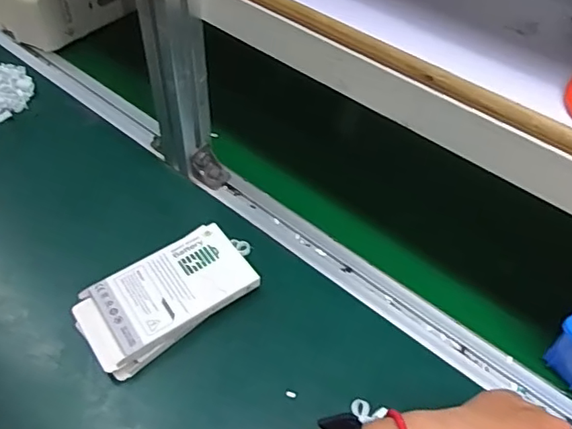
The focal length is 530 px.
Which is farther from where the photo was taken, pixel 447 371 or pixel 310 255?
pixel 310 255

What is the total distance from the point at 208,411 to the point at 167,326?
0.251 ft

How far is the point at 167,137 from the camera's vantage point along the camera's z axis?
55.7cm

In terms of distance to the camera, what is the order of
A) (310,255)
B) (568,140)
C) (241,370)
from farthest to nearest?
(310,255) > (241,370) > (568,140)

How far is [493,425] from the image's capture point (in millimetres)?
319

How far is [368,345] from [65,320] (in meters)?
0.269

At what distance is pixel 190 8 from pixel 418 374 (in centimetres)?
36.8

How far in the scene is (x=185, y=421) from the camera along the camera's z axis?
0.421 metres

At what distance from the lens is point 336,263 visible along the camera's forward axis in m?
0.535

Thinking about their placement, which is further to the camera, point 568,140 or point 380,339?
point 380,339

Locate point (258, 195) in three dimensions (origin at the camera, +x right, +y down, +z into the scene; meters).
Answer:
(-0.031, -0.021, 0.589)

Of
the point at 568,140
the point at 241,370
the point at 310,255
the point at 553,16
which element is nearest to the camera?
the point at 568,140

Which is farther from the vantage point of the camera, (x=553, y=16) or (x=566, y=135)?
(x=553, y=16)

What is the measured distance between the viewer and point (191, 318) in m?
0.452

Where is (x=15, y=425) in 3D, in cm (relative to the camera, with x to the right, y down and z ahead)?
(-21.8, 17.1, 41.5)

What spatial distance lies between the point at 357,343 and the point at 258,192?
0.664ft

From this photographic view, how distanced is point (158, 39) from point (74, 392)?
308mm

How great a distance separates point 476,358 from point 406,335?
0.206ft

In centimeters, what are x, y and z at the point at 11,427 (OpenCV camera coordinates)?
(-22.2, 17.2, 41.5)

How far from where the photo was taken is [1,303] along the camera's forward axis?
0.466 meters

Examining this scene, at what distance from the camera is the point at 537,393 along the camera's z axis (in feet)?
1.534

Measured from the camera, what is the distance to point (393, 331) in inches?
19.04

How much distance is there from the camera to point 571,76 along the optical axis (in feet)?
1.162
